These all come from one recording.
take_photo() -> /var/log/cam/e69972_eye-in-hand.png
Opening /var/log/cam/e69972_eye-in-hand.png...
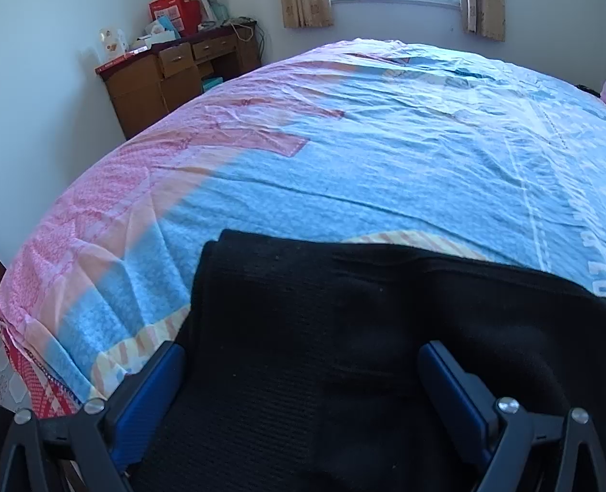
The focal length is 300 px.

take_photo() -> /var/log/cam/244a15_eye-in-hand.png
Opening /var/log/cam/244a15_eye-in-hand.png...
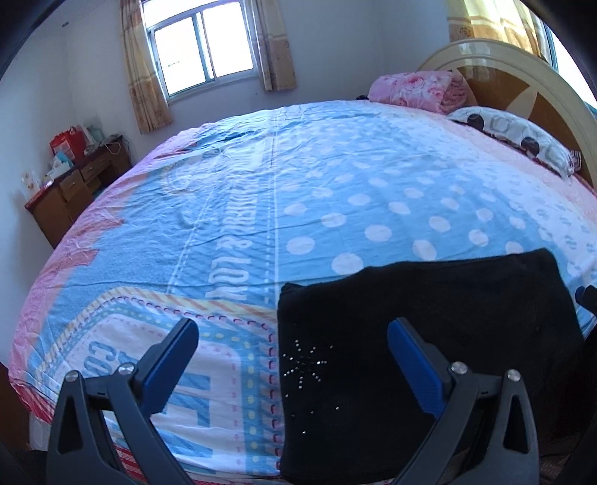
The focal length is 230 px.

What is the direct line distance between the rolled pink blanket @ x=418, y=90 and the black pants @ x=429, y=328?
1293 millimeters.
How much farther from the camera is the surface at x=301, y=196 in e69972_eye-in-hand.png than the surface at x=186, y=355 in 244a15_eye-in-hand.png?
112 millimeters.
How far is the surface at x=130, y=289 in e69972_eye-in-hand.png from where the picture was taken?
149 millimeters.
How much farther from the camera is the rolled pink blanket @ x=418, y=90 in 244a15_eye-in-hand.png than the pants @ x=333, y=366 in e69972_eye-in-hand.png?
735 millimeters.
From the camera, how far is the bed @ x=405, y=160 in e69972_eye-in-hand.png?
240 millimeters.
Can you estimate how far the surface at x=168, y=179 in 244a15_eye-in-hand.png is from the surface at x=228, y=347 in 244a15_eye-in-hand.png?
507 millimeters.
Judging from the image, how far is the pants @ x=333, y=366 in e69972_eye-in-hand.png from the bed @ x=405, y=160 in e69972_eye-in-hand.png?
200 millimeters.
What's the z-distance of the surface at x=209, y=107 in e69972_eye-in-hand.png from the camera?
372 millimeters.
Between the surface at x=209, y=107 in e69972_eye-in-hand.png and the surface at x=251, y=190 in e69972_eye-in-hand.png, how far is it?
245 millimeters.
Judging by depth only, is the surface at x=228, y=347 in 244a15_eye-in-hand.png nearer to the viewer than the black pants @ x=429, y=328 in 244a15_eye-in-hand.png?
No.
